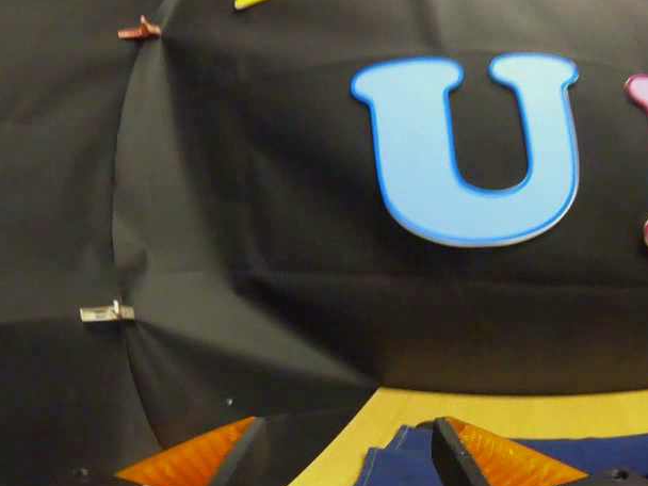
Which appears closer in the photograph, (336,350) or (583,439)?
(583,439)

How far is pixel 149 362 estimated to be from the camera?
1.761ft

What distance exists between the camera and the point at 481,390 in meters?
0.536

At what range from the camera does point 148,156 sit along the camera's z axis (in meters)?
0.626

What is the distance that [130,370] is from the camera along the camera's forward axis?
1.689 ft

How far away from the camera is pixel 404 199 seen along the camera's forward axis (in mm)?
483

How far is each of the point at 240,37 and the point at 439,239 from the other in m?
0.604

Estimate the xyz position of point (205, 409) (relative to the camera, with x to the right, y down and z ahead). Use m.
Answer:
(-0.242, 0.363, 0.566)

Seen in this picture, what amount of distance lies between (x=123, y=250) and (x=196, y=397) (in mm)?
345

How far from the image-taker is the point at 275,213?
1.937ft

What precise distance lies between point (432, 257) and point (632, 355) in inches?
16.89

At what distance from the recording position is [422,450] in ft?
1.327

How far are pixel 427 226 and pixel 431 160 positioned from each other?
0.110m

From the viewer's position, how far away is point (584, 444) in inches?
12.69

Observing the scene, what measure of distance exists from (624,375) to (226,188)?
0.852 metres

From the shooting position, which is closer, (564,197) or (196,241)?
(564,197)

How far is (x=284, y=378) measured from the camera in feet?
1.992

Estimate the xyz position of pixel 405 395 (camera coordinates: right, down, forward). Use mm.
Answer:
(158, 345, 600)

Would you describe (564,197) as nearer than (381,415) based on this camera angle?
Yes

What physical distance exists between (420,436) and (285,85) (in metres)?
0.707

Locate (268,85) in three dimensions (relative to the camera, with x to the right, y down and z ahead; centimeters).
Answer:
(-10.7, -32.6, 55.7)
